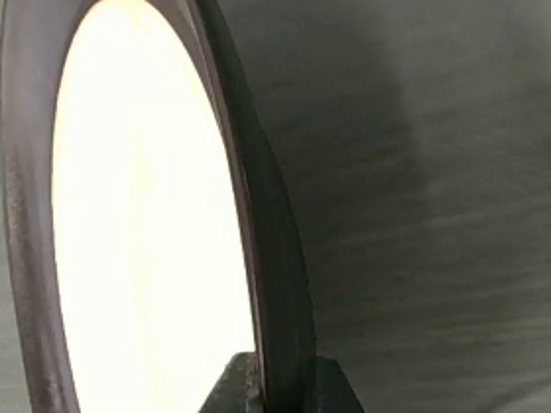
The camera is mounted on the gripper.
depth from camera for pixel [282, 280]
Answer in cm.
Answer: Roughly 12.0 cm.
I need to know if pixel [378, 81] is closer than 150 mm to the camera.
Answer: No.
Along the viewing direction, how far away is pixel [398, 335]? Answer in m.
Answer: Roughly 0.229 m.
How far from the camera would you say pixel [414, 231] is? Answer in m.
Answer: Roughly 0.224 m.
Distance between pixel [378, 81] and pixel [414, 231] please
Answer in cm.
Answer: Roughly 4.5 cm.
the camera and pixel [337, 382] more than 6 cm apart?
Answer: Yes.
